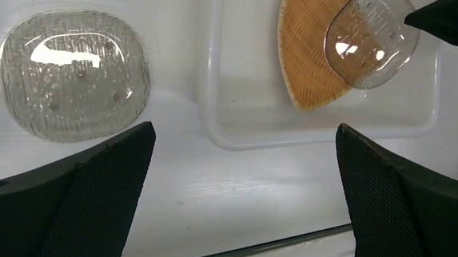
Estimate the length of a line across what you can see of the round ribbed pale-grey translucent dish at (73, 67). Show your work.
Real size: about 14.7 cm
Edge pixels: (65, 11), (85, 139)
Size in pixels = sqrt((85 - 65)^2 + (139 - 11)^2) = 130 px
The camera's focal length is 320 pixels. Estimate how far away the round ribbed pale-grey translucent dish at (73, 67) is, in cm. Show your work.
Distance from the camera = focal length * real size / size in pixels = 320 * 14.7 / 130 = 36.2 cm
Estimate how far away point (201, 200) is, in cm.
44.1
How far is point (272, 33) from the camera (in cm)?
47.8
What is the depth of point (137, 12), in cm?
38.4
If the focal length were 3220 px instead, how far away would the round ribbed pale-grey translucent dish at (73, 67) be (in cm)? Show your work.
Distance from the camera = focal length * real size / size in pixels = 3220 * 14.7 / 130 = 364.1 cm
